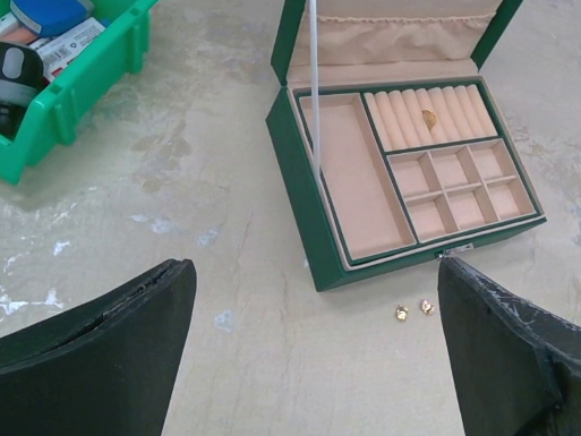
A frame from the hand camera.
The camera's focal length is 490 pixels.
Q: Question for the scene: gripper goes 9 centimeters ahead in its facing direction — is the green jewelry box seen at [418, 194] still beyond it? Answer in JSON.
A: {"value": true}
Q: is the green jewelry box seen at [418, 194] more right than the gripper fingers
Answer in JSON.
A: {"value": true}
